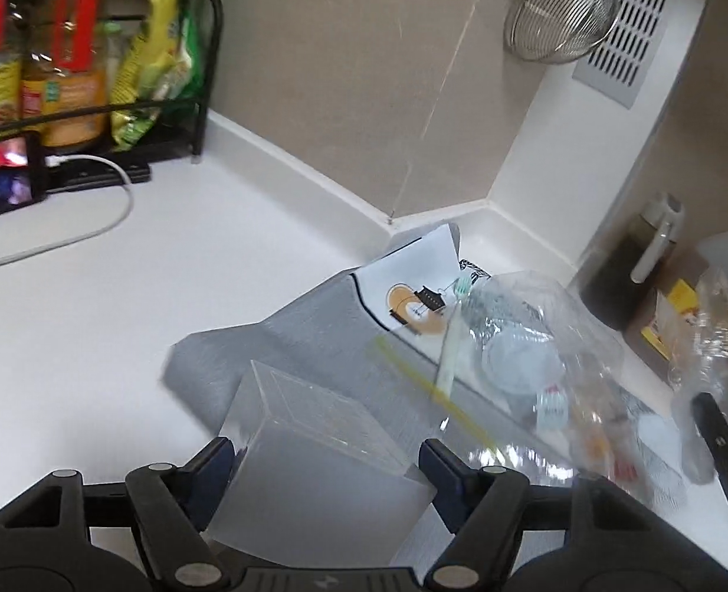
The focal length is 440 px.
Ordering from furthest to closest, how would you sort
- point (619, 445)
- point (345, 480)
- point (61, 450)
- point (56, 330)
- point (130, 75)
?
1. point (130, 75)
2. point (619, 445)
3. point (56, 330)
4. point (61, 450)
5. point (345, 480)

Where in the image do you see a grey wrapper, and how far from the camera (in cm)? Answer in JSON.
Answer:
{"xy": [295, 325], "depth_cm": 32.1}

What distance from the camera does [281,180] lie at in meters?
0.468

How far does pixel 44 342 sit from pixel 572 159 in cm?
57.2

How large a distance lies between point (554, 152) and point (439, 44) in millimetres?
245

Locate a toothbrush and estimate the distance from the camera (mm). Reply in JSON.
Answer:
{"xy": [452, 349], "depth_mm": 372}

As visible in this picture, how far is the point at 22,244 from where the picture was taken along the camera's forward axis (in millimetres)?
311

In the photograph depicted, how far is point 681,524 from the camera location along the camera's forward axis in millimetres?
281

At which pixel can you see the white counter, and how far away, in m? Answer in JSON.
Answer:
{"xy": [48, 360], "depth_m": 0.237}

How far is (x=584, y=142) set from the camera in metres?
0.467

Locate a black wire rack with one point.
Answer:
(201, 65)

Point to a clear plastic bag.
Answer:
(549, 331)

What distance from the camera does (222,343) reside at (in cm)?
24.9

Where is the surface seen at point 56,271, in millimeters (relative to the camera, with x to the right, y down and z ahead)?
(-254, -26, 301)

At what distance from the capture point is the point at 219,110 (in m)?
0.513

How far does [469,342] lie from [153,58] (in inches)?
17.29

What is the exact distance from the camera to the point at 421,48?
333mm

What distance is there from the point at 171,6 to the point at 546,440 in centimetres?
54.7

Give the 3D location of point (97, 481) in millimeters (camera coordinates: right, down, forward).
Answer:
(-145, 99, 191)

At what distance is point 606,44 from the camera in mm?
404

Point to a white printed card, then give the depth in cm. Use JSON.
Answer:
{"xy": [413, 278], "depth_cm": 42.4}

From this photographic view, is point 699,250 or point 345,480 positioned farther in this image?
point 699,250

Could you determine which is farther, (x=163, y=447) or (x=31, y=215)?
(x=31, y=215)
